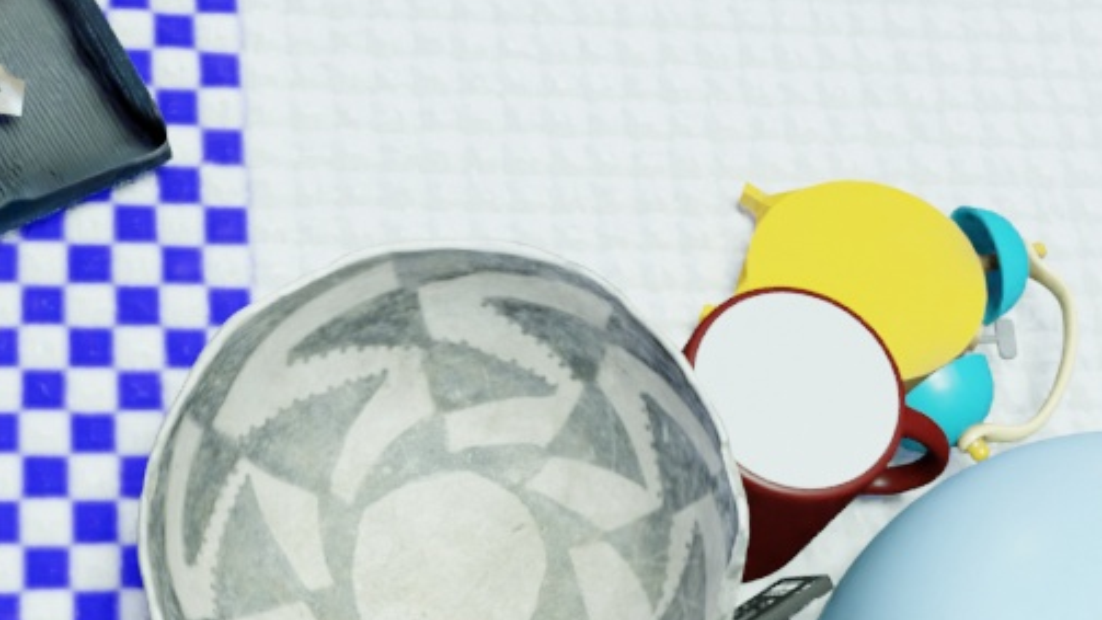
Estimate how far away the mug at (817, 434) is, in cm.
66.2
